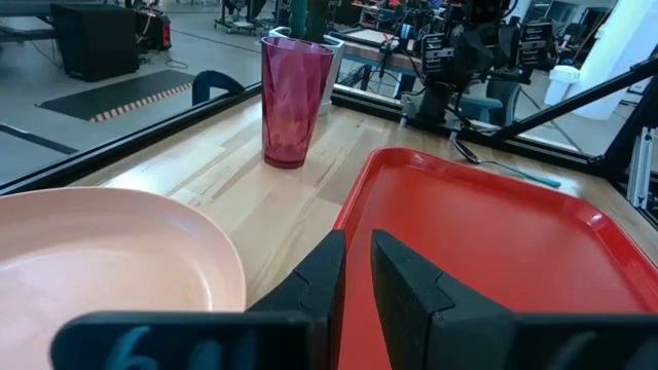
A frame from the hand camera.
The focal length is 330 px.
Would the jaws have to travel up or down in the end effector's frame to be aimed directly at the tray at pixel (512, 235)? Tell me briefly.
It's down in the gripper's frame.
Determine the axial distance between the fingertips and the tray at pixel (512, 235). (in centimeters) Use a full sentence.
Along the gripper's pointing direction, the tray at pixel (512, 235) lies ahead of the fingertips by 27.8 cm.
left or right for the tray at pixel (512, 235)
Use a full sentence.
The lateral correction needed for the tray at pixel (512, 235) is to the right.
